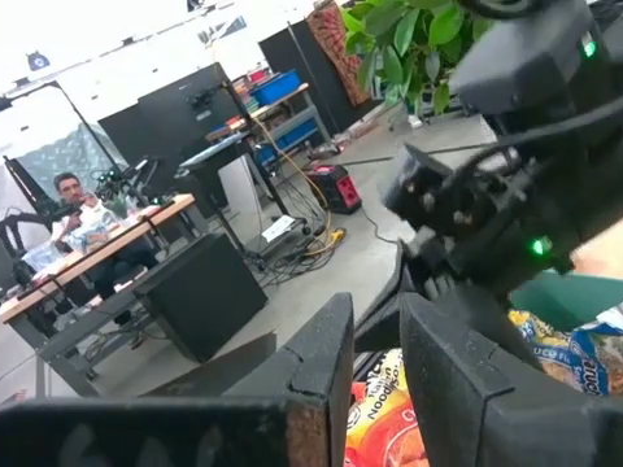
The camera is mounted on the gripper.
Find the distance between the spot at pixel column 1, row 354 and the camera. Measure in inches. 170.7
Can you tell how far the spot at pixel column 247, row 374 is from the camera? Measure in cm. 220.6
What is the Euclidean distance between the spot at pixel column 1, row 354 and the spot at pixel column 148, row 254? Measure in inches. 110.1
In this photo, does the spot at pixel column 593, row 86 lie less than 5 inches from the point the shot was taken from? No.
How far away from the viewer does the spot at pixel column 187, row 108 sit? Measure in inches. 128.5
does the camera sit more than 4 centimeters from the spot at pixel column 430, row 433 Yes.
